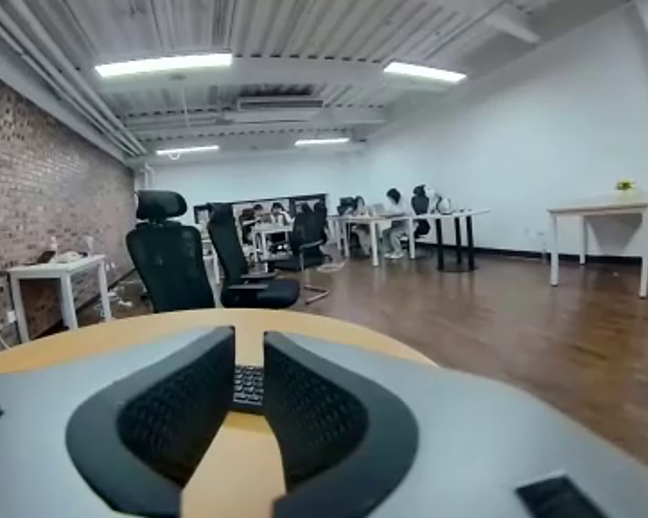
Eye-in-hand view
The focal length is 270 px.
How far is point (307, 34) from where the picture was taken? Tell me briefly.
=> Approximately 2.26 metres.
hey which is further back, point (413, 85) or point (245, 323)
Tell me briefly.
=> That would be point (413, 85).
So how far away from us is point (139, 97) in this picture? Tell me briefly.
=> Somewhere near 2.71 metres.
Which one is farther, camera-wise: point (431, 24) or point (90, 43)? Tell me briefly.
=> Point (431, 24) sits farther back.
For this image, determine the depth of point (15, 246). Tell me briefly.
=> Looks like 1.31 metres.
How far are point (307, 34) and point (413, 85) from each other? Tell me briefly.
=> 1.85 metres
